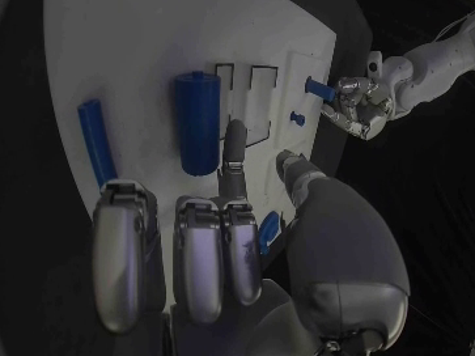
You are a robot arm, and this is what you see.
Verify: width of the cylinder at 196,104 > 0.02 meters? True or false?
true
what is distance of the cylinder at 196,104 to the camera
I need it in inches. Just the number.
4.2
